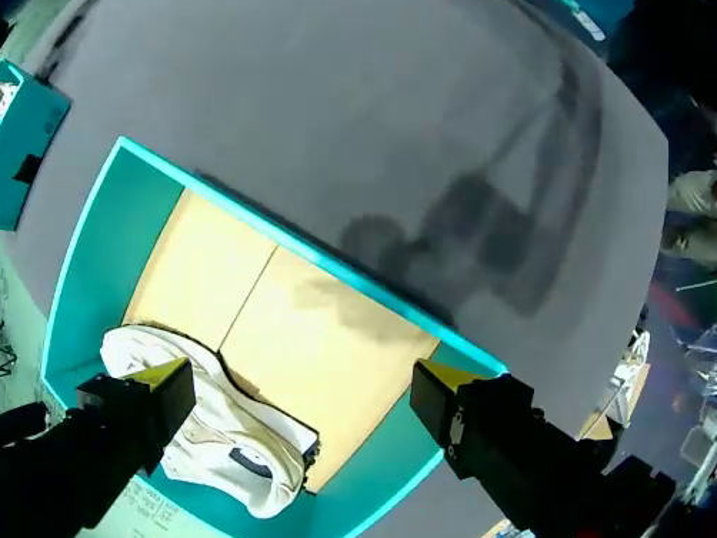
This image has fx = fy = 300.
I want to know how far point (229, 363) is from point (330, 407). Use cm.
13.0 centimetres

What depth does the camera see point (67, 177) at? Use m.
0.314 metres

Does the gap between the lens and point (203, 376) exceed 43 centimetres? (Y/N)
N

